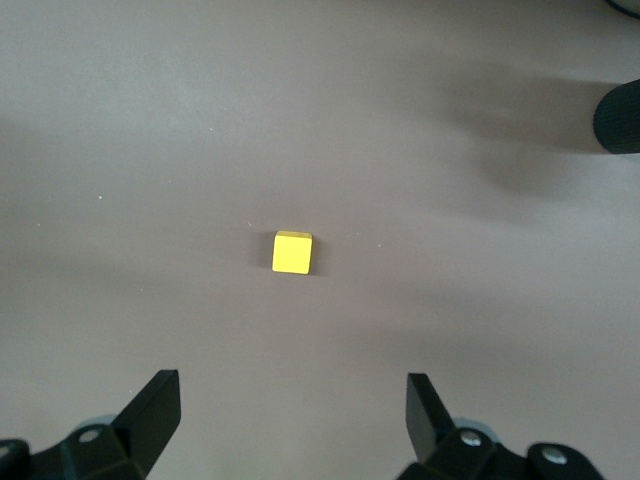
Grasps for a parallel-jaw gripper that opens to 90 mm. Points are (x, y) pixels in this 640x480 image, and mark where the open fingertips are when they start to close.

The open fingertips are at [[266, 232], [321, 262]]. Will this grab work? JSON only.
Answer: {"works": true}

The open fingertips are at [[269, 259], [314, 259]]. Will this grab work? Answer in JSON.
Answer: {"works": true}

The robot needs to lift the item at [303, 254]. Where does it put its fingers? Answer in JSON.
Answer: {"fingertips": [[269, 247], [317, 253]]}

